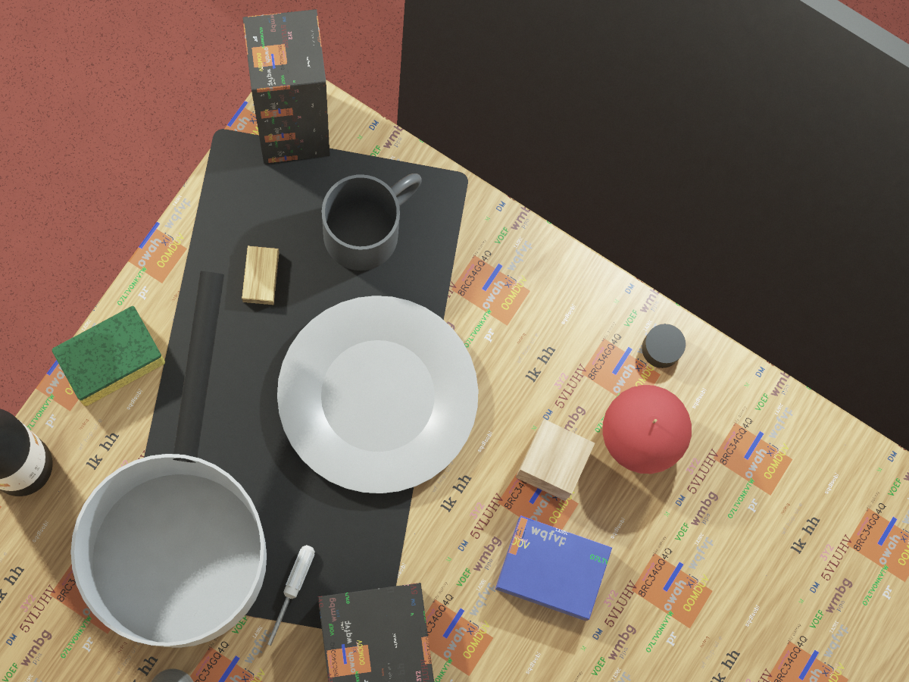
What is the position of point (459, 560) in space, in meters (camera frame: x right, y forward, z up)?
(0.005, 1.636, -0.208)

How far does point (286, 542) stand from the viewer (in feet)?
5.348

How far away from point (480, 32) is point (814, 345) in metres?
0.666

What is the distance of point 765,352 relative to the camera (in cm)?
253.7

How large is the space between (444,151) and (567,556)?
1.097m

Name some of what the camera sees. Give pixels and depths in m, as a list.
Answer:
- screwdriver (294,583): 1.609 m
- block (555,460): 1.608 m

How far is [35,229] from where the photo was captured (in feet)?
8.590

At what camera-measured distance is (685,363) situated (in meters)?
1.689

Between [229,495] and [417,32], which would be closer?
[229,495]

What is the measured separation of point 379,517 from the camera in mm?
1640

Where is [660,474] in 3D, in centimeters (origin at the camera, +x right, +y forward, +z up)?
(19.8, 166.4, -12.9)

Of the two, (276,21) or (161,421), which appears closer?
(276,21)

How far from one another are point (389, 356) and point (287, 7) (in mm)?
1196

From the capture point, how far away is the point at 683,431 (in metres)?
1.606

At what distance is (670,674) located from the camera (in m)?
1.624

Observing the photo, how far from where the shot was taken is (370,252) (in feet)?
5.355

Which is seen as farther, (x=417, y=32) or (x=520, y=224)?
(x=417, y=32)

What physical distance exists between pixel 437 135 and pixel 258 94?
103.7 centimetres
